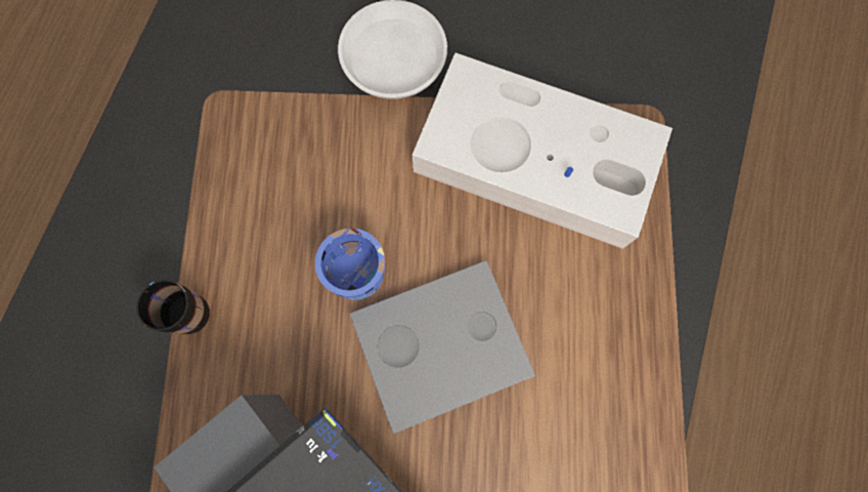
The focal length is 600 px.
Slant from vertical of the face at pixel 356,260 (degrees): 90°
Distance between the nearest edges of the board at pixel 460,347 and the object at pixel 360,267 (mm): 8 millimetres
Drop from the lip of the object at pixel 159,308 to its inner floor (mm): 50 millimetres
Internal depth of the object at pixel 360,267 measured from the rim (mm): 35 millimetres
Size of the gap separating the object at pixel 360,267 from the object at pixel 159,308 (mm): 98 millimetres
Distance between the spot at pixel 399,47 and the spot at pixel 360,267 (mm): 214 millimetres
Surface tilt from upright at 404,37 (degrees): 90°
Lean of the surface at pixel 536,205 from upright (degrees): 1°
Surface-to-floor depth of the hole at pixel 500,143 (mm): 7 millimetres
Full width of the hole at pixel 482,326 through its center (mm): 24 millimetres
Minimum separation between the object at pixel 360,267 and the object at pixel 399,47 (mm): 131 millimetres
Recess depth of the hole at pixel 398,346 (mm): 4 millimetres
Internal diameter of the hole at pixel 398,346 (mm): 34 millimetres
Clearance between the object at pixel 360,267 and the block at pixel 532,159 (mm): 77 millimetres
